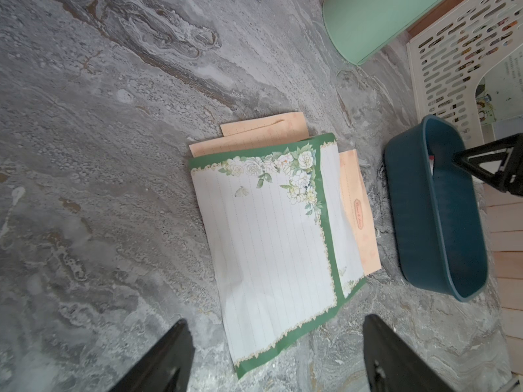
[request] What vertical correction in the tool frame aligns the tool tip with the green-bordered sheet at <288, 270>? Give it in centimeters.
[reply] The TCP, moving up or down in the gripper frame to center on the green-bordered sheet at <288, 270>, needs to go 5.6cm down.
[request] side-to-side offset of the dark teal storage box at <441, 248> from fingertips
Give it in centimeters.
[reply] 20.2cm right, roughly.
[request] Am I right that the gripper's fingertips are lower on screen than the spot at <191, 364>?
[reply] No.
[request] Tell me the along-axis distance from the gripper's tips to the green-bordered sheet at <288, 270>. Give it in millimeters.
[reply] 90mm ahead.
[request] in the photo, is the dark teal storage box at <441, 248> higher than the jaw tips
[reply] Yes.
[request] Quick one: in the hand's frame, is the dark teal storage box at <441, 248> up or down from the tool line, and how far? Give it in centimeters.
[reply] The up/down move of the end effector in its own frame that lines it up with the dark teal storage box at <441, 248> is 8.3cm down.
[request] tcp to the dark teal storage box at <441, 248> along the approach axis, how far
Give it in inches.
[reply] The dark teal storage box at <441, 248> is 6.1in ahead.
